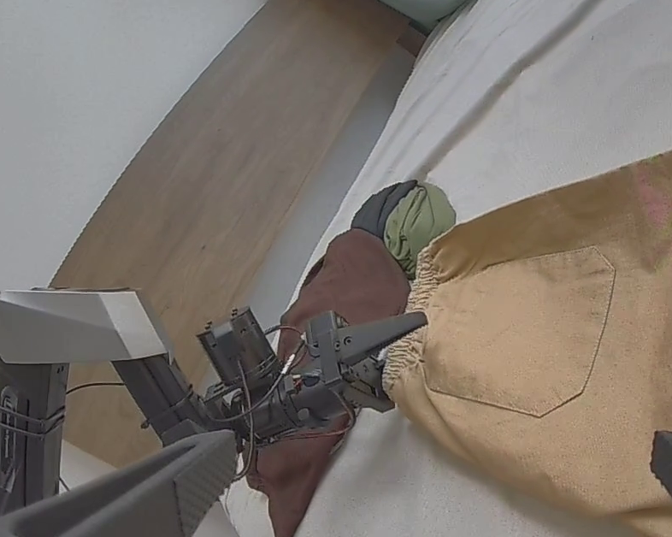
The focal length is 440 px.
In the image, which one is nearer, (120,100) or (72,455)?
(72,455)

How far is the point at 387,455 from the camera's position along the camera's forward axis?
0.42 metres

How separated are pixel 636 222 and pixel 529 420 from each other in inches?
5.52

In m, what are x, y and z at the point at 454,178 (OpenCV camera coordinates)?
(0.162, -0.124, 0.589)

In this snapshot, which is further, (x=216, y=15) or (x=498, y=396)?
(x=216, y=15)

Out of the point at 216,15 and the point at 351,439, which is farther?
the point at 216,15

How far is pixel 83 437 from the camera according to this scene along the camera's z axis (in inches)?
35.07

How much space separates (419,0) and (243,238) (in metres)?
0.85

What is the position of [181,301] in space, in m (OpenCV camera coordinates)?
(-0.347, 0.076, 1.003)

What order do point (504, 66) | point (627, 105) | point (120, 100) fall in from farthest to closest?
point (120, 100) → point (504, 66) → point (627, 105)

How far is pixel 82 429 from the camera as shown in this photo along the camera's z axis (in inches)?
35.18

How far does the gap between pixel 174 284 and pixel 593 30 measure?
3.089 ft

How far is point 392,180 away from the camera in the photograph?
0.81 meters

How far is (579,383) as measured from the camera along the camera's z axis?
22.7 centimetres

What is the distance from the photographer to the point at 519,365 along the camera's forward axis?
26.8 centimetres

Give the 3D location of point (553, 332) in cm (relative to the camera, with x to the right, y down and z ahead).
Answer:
(14.0, 4.4, 26.6)

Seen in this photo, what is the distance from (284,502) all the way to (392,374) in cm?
28.9

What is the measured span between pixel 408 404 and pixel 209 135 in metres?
0.93

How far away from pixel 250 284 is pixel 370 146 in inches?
20.15

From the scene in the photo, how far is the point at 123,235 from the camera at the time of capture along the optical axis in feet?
3.24

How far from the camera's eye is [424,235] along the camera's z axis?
53.1 centimetres

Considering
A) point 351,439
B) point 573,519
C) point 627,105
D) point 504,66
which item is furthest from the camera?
point 504,66

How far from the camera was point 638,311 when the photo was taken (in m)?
0.22
